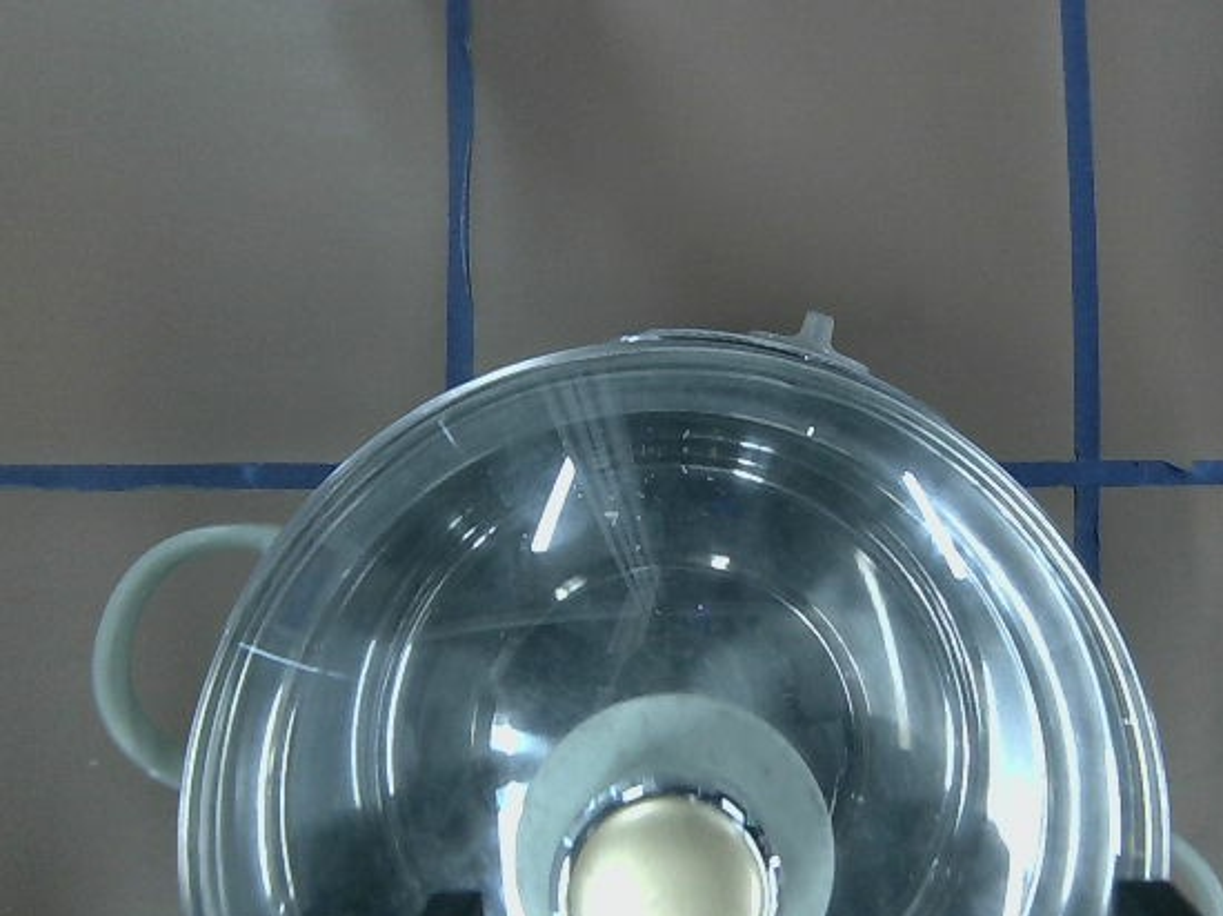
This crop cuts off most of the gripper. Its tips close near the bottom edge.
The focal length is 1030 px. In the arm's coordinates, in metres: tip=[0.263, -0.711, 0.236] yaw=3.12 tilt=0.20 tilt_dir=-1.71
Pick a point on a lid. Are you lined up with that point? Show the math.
Lid: at (670, 645)
Where the gripper would land: (772, 844)
Error right in the image ~ -0.024 m
Error up in the image ~ 0.036 m
Image right, in the arm's axes = (cos(yaw), sin(yaw)) = (cos(3.12), sin(3.12)) = (-1.000, 0.022)
Image up, in the arm's axes = (-sin(yaw), cos(yaw)) = (-0.022, -1.000)
Move = error right * image right + error up * image up = -0.024 * (-1.000, 0.022) + 0.036 * (-0.022, -1.000) = (0.023, -0.037) m
Target = tip + move = (0.263, -0.711) + (0.023, -0.037) = (0.286, -0.748) m
Length of the move = sqrt(0.023**2 + (-0.037)**2) = 0.044 m
Lined up (within 0.02 m)? 0.044 >= 0.02, so no
